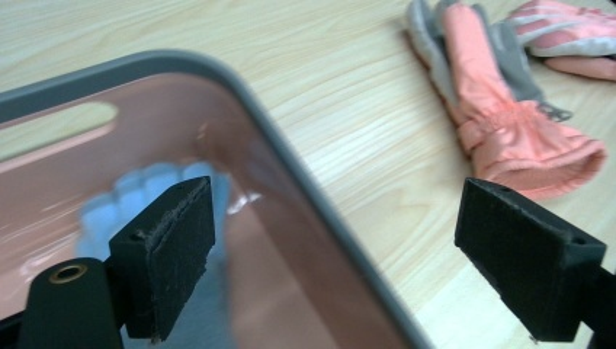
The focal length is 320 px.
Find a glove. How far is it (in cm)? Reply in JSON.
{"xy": [533, 156], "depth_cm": 21.6}
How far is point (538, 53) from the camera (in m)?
0.31
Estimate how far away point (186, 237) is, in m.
0.07
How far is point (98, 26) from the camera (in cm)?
25.7
